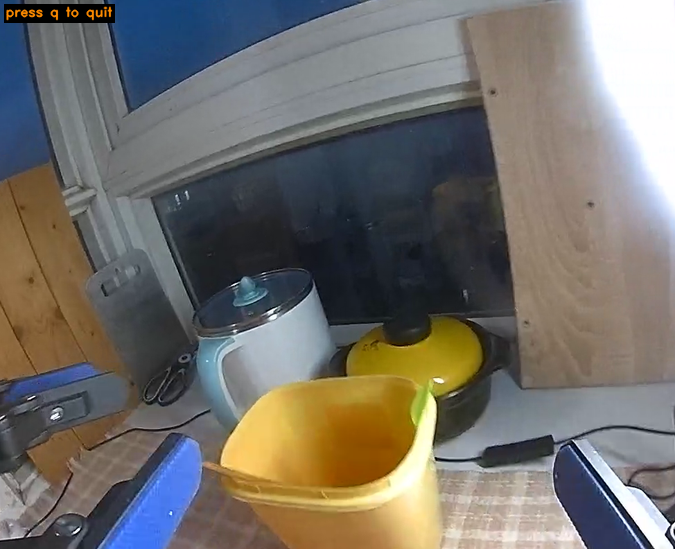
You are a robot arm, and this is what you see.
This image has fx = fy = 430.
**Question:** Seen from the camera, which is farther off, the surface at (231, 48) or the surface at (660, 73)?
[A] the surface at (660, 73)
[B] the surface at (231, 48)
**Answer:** B

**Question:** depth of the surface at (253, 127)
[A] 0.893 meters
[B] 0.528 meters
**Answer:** B

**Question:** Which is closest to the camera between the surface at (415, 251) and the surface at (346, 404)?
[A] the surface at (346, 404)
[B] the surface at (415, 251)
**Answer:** A

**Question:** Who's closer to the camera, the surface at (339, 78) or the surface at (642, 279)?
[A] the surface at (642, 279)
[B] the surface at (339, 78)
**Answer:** A

